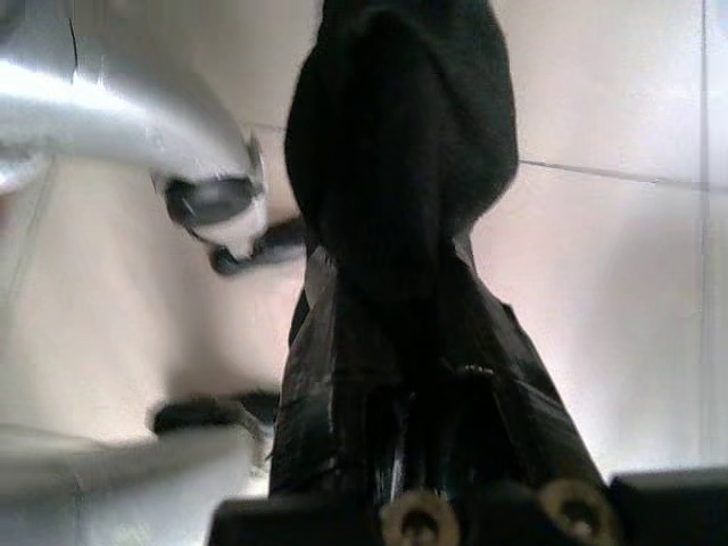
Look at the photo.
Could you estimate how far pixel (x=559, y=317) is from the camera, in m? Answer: About 0.708 meters from the camera.
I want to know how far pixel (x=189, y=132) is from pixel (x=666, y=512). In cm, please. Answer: Somewhere around 30.5 centimeters.
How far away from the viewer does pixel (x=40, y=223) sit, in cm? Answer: The camera is 80.9 centimeters from pixel (x=40, y=223).
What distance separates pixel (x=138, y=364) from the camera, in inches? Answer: 29.1 inches, roughly.
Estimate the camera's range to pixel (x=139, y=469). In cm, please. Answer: About 24.8 centimeters from the camera.
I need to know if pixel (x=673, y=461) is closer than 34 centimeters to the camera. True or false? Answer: false
